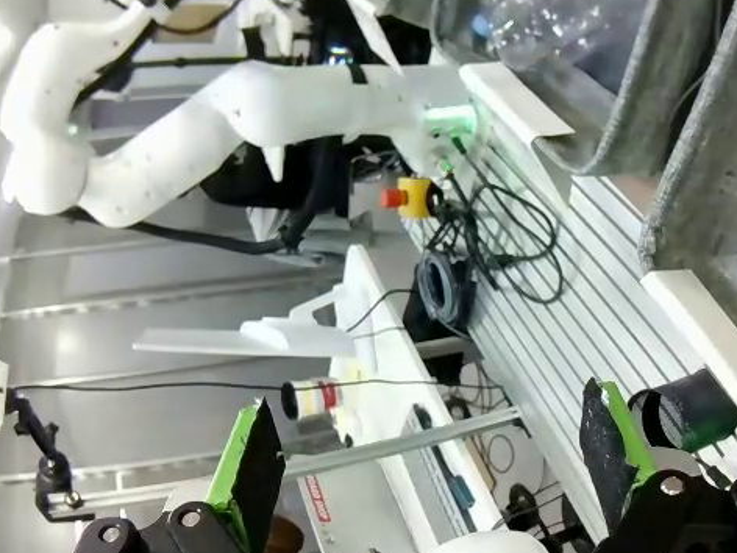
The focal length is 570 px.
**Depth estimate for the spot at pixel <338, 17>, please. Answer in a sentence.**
Seen from the camera, the spot at pixel <338, 17> lies at a depth of 168.1 cm.

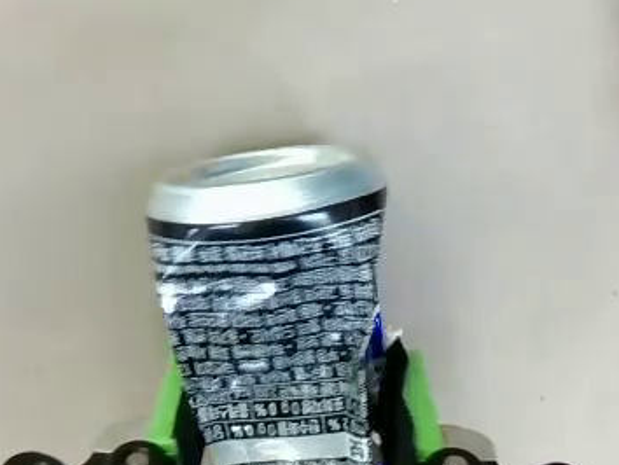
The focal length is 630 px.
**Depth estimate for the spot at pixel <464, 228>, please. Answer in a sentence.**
Seen from the camera, the spot at pixel <464, 228> lies at a depth of 16.8 cm.

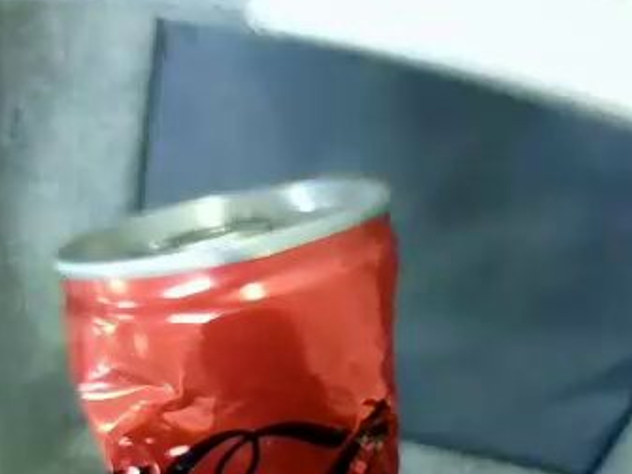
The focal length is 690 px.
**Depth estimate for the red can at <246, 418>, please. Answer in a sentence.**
Seen from the camera, the red can at <246, 418> lies at a depth of 9.8 cm.

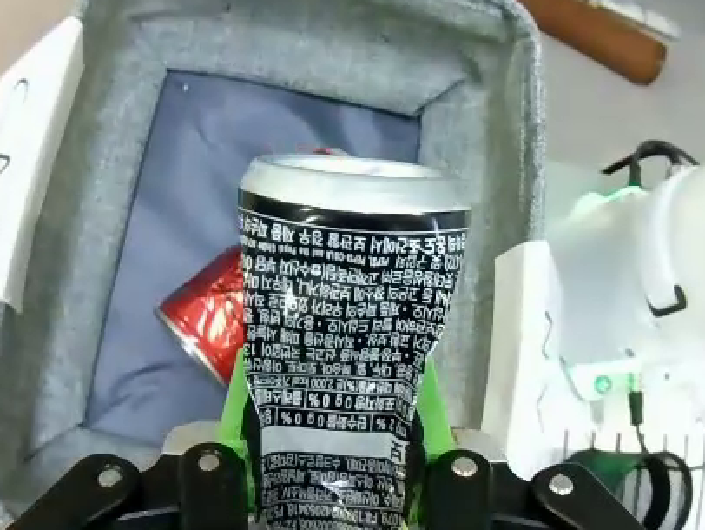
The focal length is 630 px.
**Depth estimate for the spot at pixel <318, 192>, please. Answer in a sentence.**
Seen from the camera, the spot at pixel <318, 192> lies at a depth of 10.9 cm.

